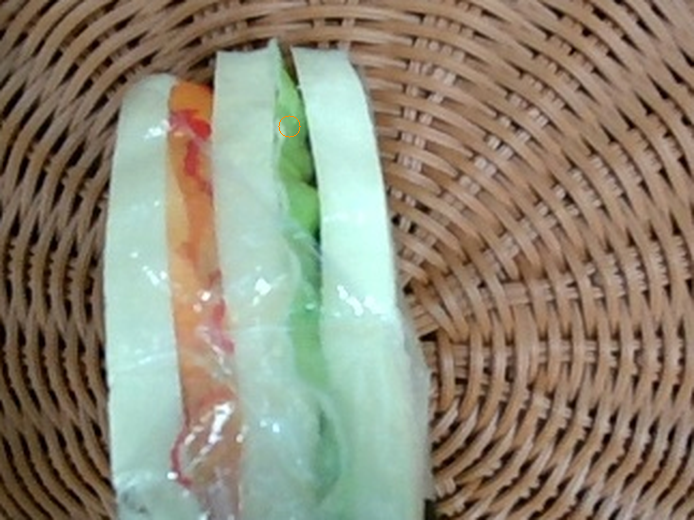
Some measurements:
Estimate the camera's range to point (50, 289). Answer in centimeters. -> 19.8
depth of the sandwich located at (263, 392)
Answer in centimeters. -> 12.1
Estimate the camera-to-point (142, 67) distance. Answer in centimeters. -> 18.6
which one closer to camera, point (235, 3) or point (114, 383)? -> point (114, 383)
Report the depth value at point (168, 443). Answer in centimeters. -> 12.0
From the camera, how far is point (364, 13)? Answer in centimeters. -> 18.0
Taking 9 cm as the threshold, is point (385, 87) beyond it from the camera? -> Yes
